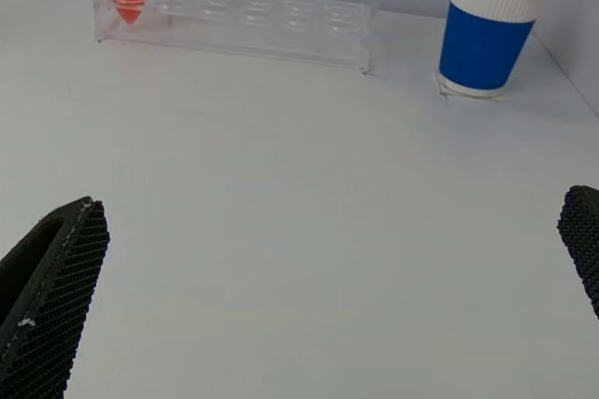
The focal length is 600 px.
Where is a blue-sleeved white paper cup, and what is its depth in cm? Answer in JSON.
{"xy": [494, 12], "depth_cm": 45.4}
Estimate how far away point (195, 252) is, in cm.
31.7
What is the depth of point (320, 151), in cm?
41.0
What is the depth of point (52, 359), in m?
0.094
